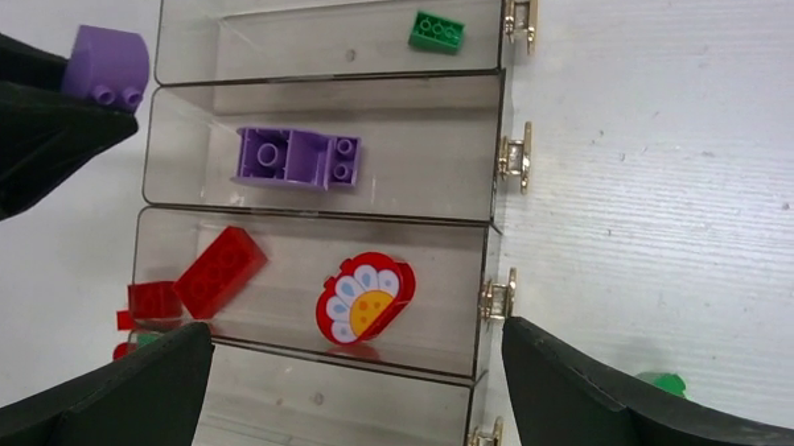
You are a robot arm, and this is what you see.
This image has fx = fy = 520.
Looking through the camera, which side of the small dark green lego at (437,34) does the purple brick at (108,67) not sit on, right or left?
right
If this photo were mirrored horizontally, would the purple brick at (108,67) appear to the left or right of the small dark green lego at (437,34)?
right
